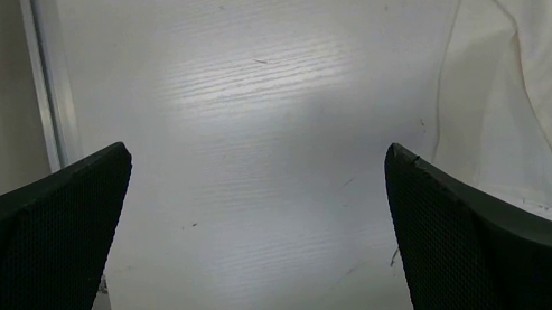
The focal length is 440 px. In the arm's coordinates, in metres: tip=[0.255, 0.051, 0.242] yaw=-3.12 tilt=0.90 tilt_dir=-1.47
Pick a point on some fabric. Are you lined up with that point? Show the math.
Fabric: pixel (534, 95)
Going straight down, the gripper lands at: (293, 124)
Gap right in the image ≈ 0.201 m
Gap up in the image ≈ 0.026 m
Image right, in the arm's axes = (cos(yaw), sin(yaw)) = (cos(-3.12), sin(-3.12)) = (-1.000, -0.022)
Image up, in the arm's axes = (-sin(yaw), cos(yaw)) = (0.022, -1.000)
Move = gap right × image right + gap up × image up = 0.201 × (-1.000, -0.022) + 0.026 × (0.022, -1.000) = (-0.200, -0.030) m
Target = tip + move = (0.255, 0.051) + (-0.200, -0.030) = (0.055, 0.021) m
Distance to move = √((-0.200)² + (-0.030)²) = 0.202 m
Lined up (within 0.02 m)? 0.202 ≥ 0.02, so no
